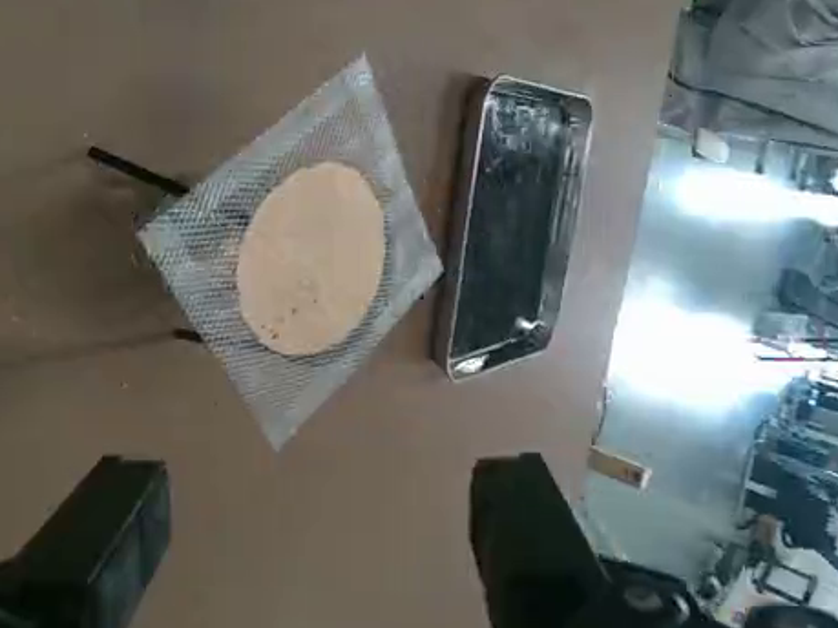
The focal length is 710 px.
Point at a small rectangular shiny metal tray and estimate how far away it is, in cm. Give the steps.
Location: (524, 132)
Opposite edges: (492, 368), (533, 84)
Span in pixels = √((533 - 492)² + (368 - 84)²) = 287 px
True span ≈ 26.7 cm
Depth = focal length × true span / span in pixels = 710 × 26.7 / 287 = 66.1 cm
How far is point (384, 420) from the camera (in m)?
0.580
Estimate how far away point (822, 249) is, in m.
5.129
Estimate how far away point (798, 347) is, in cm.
527.7
